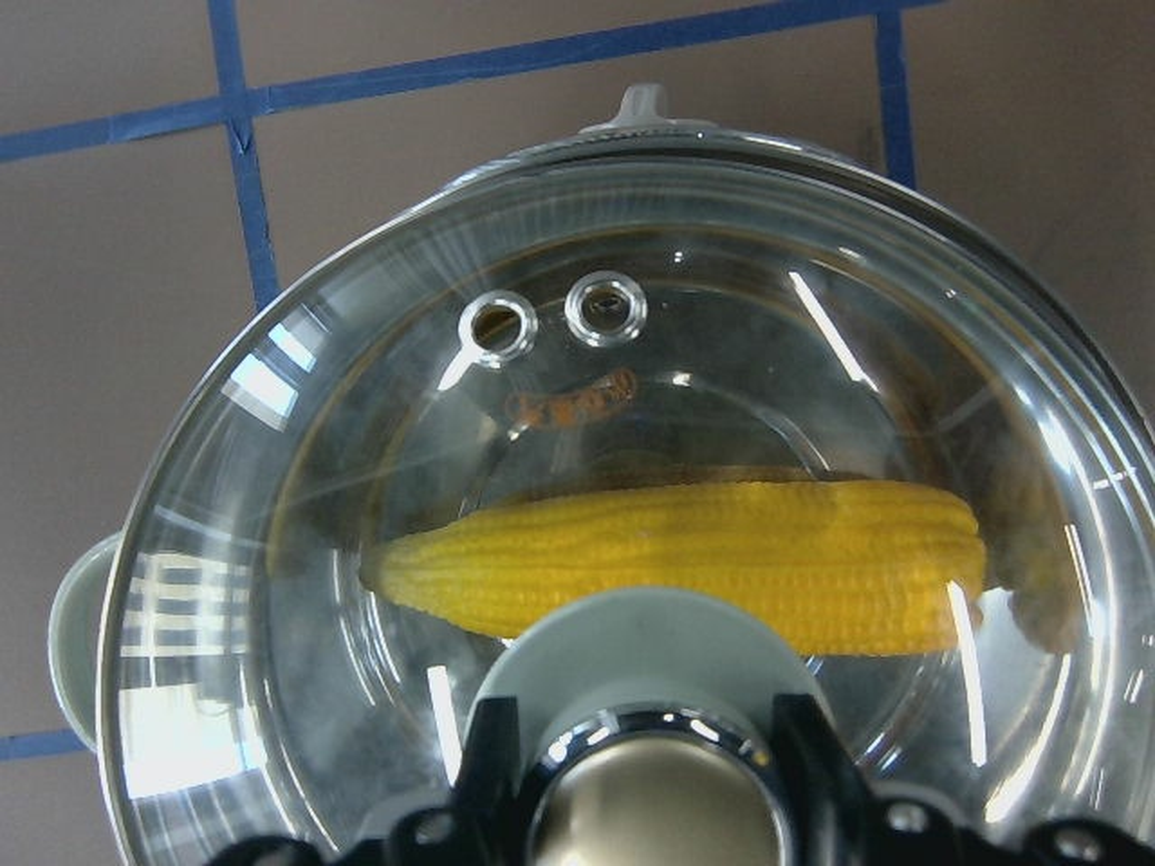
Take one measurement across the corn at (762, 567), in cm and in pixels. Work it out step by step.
Physical size: about 17.2 cm
Edges: (365, 567), (982, 567)
Size in the image = 982 - 365 = 617 px
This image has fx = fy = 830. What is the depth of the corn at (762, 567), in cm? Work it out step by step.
Distance = focal length * physical size / size in the image = 830 * 17.2 / 617 = 23.1 cm
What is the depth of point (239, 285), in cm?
32.0
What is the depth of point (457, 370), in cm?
22.3
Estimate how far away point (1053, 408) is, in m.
0.185
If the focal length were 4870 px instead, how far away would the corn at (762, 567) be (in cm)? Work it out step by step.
Distance = focal length * physical size / size in the image = 4870 * 17.2 / 617 = 135.8 cm
